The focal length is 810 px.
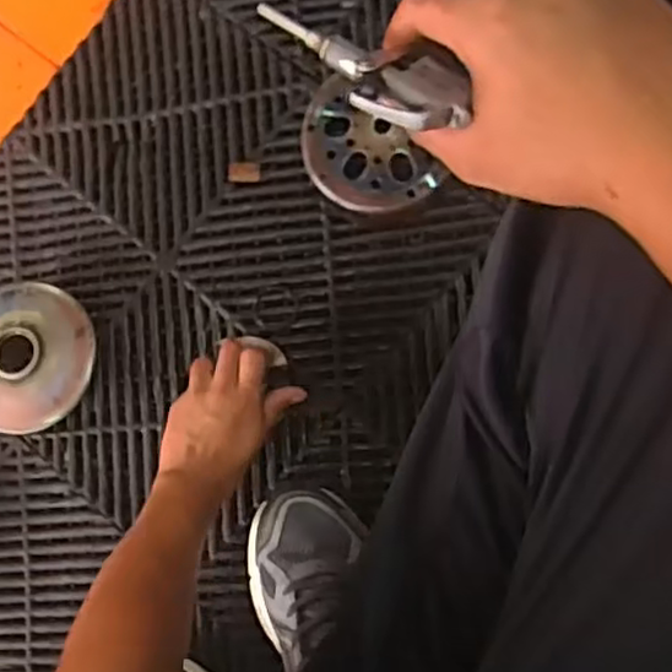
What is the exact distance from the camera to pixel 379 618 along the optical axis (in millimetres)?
479

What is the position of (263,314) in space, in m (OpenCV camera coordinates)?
(-0.066, -0.018, 0.711)

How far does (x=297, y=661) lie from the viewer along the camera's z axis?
1.783ft

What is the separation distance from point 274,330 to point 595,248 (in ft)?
1.27

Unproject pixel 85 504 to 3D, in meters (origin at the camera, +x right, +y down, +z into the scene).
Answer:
(-0.220, 0.147, 0.674)

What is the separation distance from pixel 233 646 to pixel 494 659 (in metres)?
0.34

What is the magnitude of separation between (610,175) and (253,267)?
43.4 centimetres

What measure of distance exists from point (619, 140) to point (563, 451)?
4.86 inches

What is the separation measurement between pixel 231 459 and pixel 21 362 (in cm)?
20.5

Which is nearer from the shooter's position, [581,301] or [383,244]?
[581,301]

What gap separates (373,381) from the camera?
0.69m

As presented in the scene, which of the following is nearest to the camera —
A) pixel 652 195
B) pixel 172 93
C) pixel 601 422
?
pixel 652 195

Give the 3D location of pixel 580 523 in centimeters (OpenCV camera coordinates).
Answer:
(10.0, 8.0, 35.5)

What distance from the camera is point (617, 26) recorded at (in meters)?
0.33

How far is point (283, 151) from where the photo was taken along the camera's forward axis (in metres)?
0.74

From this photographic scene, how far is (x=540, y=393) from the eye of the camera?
372 millimetres

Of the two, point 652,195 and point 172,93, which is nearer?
point 652,195

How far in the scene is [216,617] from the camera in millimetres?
649

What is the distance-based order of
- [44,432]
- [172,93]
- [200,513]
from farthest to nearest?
[172,93] > [44,432] > [200,513]

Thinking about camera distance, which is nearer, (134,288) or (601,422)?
(601,422)

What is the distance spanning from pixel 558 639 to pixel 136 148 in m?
0.56

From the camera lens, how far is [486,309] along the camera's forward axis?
377mm

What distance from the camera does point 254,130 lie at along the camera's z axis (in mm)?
739
